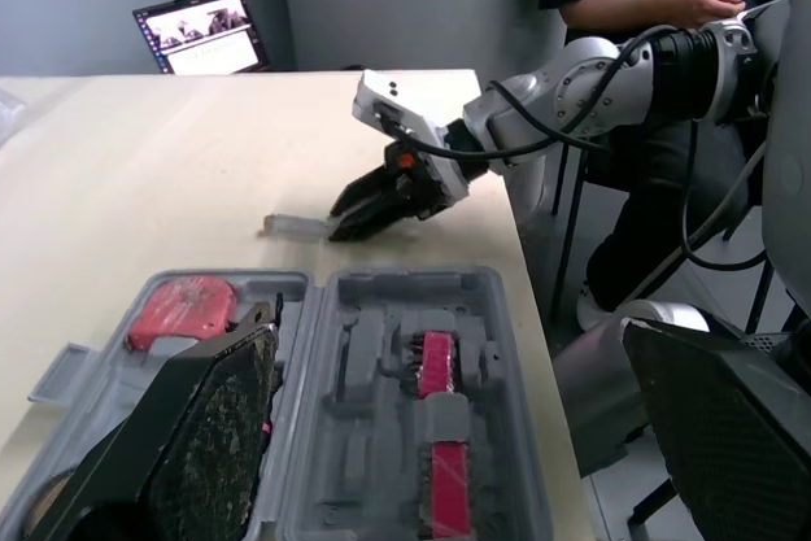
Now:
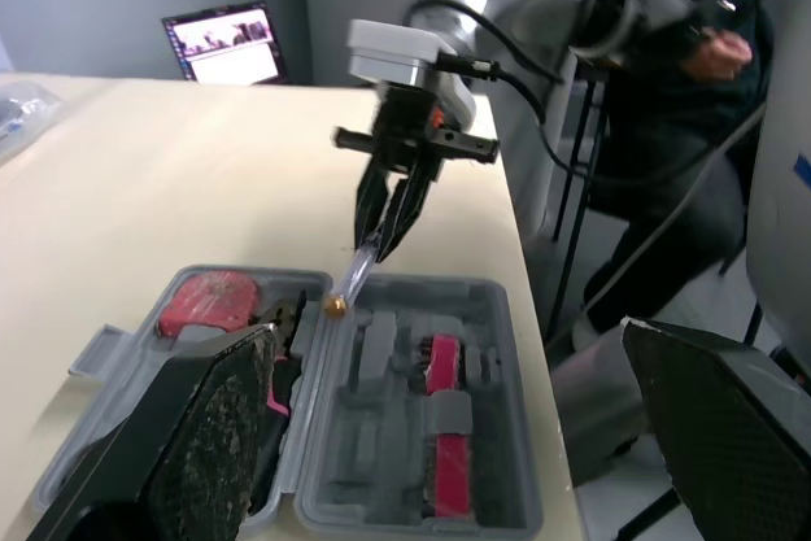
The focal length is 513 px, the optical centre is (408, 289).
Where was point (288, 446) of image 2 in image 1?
[269, 468]
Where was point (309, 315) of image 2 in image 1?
[290, 318]
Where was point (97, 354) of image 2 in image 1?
[61, 376]
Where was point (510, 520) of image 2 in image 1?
[517, 535]
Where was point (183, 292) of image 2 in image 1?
[154, 301]
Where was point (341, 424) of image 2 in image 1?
[327, 438]
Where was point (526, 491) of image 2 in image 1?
[532, 501]
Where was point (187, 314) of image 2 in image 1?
[158, 325]
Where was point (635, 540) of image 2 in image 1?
[650, 517]
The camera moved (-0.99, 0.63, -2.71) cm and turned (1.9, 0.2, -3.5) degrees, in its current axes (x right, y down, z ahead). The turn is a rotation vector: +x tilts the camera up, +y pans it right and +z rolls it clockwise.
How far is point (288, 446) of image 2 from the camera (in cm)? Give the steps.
In image 1: (269, 468)
Lens distortion: small
With the camera's turn undone = (269, 468) rotated by (-1.9, -0.2, 3.5) degrees = (254, 478)
Disparity in x = 254 - 288 = -34 px
Pixels from centre = 254 - 408 = -154 px
Depth = (focal length · move right - pixels from centre · move ahead) / disparity = (513 · (-0.99) - (-154) · (-2.71)) / (-34) = (-507.87 - 417.34) / (-34) = -925.21 / (-34) = 27.2 cm
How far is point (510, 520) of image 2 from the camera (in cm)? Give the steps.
In image 1: (517, 535)
Lens distortion: small
With the camera's turn undone = (517, 535) rotated by (-1.9, -0.2, 3.5) degrees = (501, 562)
Disparity in y = 562 - 520 = 42 px
Pixels from centre = 562 - 289 = 273 px
Depth = (focal length · move down - pixels from centre · move ahead) / disparity = (513 · 0.63 - 273 · (-2.71)) / 42 = (323.19 - (-739.83)) / 42 = 1063.02 / 42 = 25.3 cm
